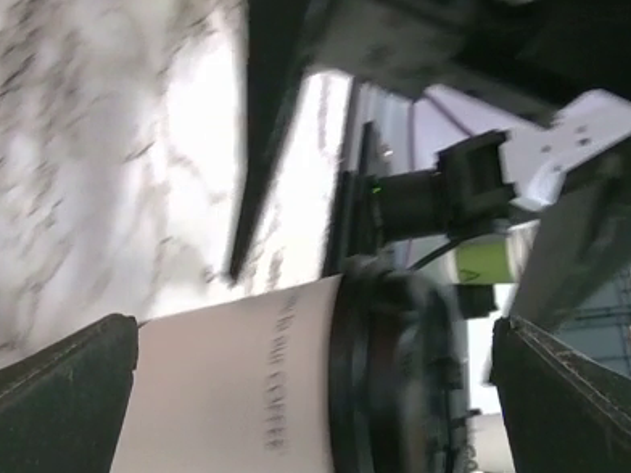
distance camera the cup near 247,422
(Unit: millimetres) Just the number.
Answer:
155
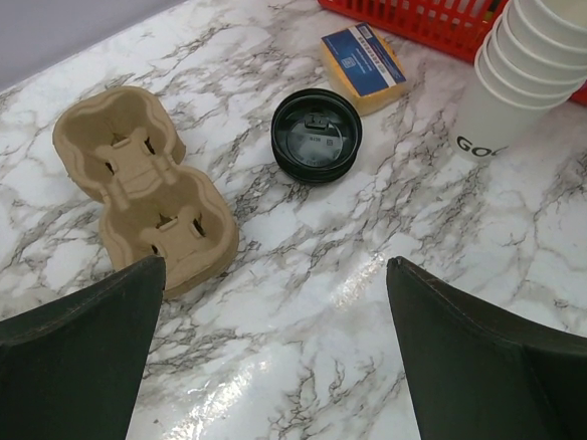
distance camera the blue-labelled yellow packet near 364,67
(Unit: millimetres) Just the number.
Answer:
451
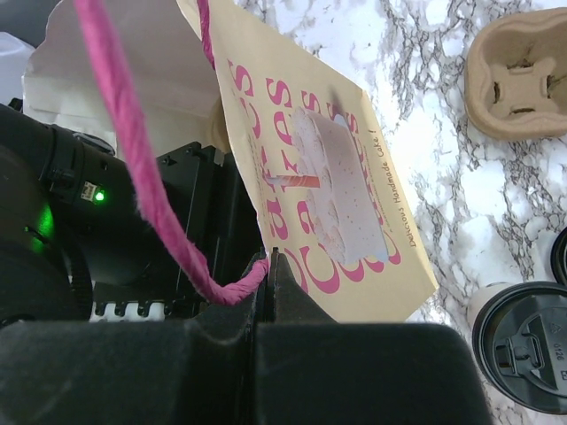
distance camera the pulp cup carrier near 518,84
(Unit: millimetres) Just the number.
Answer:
333
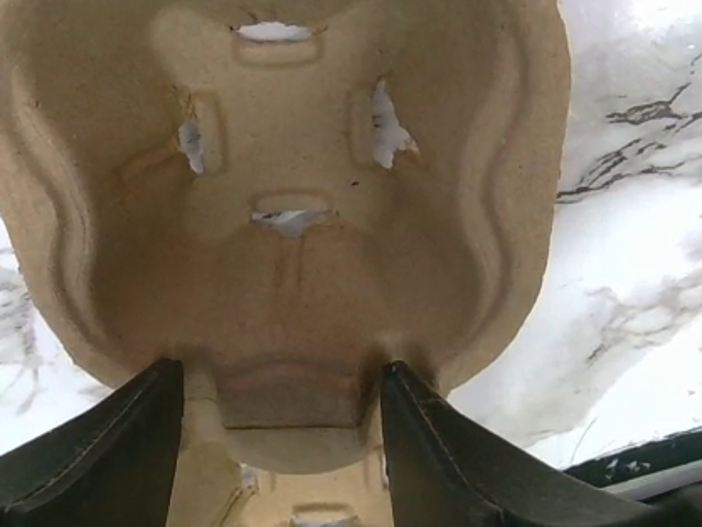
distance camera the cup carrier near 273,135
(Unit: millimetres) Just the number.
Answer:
154
